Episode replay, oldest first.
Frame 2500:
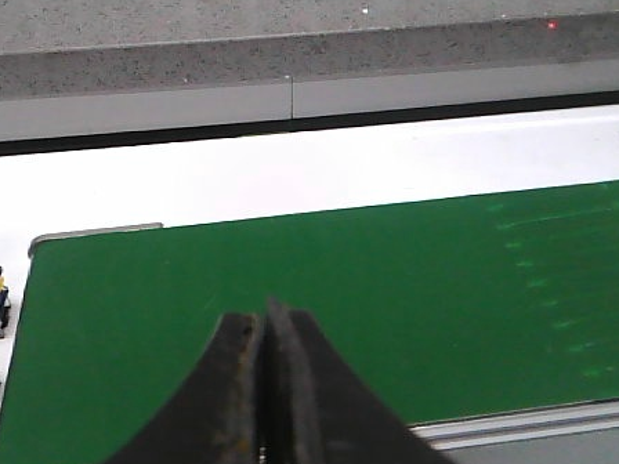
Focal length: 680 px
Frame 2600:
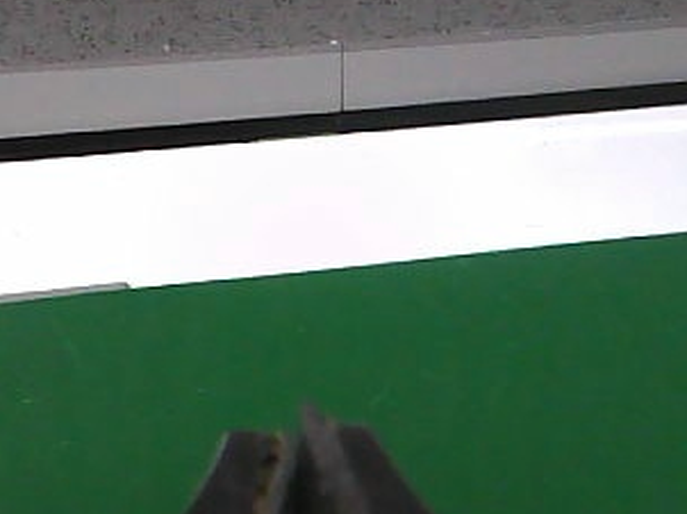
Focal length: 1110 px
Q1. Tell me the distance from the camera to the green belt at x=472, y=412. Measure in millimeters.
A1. 363 millimetres

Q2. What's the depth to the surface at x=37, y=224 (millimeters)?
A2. 543 millimetres

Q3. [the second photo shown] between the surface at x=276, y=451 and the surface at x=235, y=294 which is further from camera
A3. the surface at x=235, y=294

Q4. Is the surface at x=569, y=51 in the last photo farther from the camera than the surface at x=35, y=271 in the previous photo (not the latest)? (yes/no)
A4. yes

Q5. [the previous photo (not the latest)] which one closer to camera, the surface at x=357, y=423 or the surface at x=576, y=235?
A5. the surface at x=357, y=423

